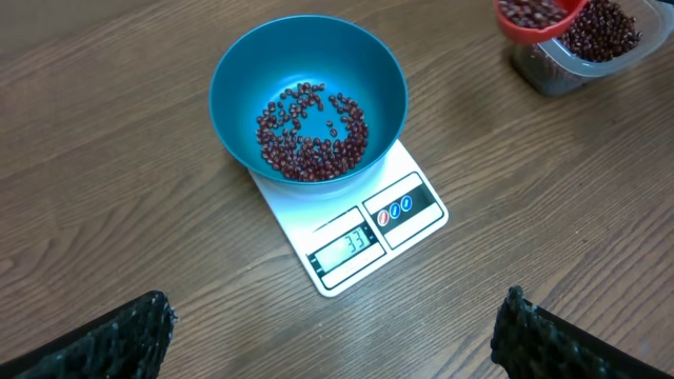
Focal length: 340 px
(1) The blue bowl near x=314, y=48 closer than 70 cm to the fingertips?
Solution: yes
(2) Would the gripper still be short of the scoop near x=524, y=36 after advancing 10 cm in the direction it points?
Solution: yes
(3) How much distance separates the camera from the white scale near x=354, y=220 in centimeters? Digits only.
Solution: 33.6
(4) how much sideways and how much vertical for the gripper to target the scoop near x=524, y=36
Use centimeters.
Solution: right by 15.2 and up by 6.3
(5) In order to align with the white scale near x=354, y=220, should the arm translate left or right?
Solution: right
